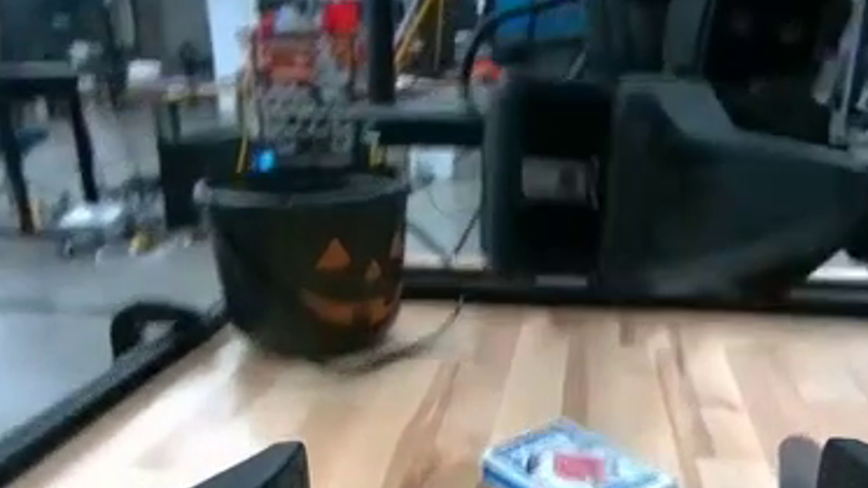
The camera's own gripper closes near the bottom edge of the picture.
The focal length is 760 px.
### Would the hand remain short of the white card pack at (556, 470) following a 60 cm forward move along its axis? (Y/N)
N

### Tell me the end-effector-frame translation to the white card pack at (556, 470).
right 2.1 cm, down 15.9 cm and forward 27.7 cm

